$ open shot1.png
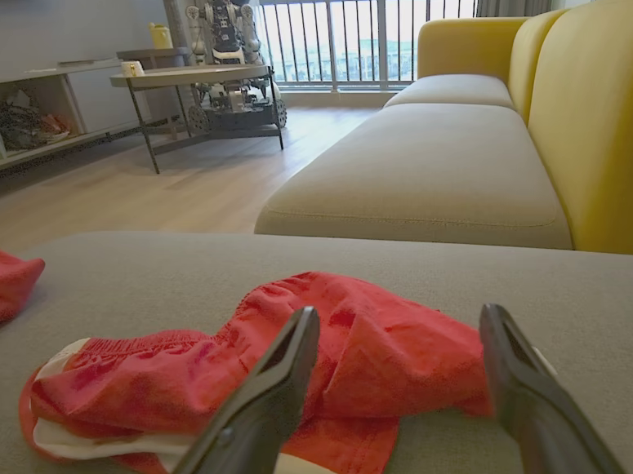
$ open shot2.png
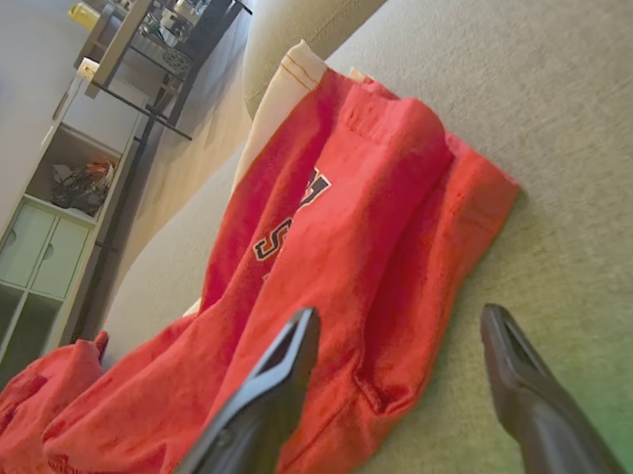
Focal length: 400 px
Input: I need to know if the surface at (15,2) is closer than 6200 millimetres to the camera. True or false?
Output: True
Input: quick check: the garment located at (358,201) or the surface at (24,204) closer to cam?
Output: garment located at (358,201)
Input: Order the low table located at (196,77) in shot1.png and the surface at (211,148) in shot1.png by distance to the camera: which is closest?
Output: low table located at (196,77) in shot1.png
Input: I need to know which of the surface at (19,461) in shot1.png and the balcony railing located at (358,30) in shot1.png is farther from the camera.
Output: balcony railing located at (358,30) in shot1.png
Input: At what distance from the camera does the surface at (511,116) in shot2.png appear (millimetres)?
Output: 141
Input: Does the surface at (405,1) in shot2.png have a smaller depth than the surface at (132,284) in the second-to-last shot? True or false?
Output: True
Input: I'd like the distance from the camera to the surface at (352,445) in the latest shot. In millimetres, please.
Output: 120
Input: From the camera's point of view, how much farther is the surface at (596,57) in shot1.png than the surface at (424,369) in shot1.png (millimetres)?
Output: 445
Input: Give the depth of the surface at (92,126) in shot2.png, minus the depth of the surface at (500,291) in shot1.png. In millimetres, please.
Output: 2229
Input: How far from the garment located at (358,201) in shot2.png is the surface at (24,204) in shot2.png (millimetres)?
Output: 2492
